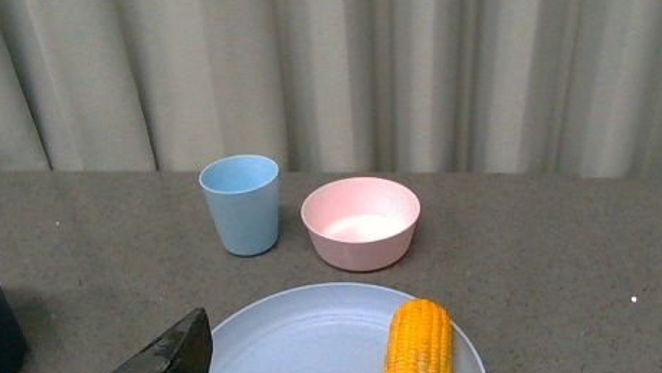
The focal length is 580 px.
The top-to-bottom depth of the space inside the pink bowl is 4.0 centimeters.
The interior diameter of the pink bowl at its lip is 11.7 centimeters.
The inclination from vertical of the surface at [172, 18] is 2 degrees.
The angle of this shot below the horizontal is 29 degrees.
